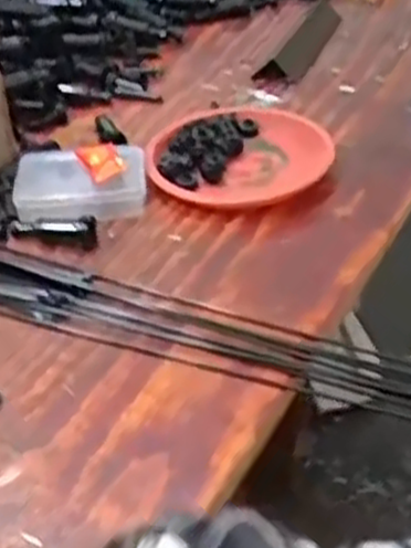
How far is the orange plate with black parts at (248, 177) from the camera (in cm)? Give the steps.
Edge pixels: (145, 166), (335, 149)
Real size: about 16.4 cm
Size in the image = sqrt((335 - 145)^2 + (166 - 149)^2) = 191 px
Focal length: about 870 px
Depth = focal length * real size / size in the image = 870 * 16.4 / 191 = 74.7 cm
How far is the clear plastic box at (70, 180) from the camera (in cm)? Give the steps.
Edge pixels: (12, 190), (146, 180)
Real size: about 10.8 cm
Size in the image = sqrt((146 - 12)^2 + (190 - 180)^2) = 134 px
Depth = focal length * real size / size in the image = 870 * 10.8 / 134 = 70.1 cm
